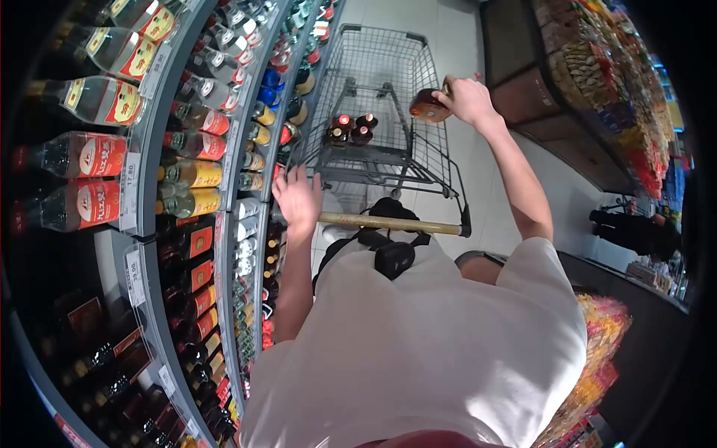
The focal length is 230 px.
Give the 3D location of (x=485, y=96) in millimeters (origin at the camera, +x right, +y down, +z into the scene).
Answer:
(269, -255, 337)

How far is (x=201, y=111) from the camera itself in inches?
16.05

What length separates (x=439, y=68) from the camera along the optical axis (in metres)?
1.20

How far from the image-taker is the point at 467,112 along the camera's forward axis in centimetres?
35.6

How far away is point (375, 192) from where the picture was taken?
1364 millimetres

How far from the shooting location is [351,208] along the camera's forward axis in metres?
1.50

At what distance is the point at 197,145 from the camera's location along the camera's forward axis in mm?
432

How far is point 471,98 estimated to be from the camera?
34.7 centimetres

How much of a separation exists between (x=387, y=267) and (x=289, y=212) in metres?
0.25

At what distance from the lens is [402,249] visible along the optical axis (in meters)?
0.41

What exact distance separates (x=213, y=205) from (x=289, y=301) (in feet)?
1.12

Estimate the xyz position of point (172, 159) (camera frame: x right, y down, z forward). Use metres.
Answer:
(-0.449, -0.172, 0.440)

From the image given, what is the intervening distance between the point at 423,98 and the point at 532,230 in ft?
1.28

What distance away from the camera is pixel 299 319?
1.432 feet

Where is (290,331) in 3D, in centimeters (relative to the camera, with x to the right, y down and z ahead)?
(-11.9, 21.4, 42.5)
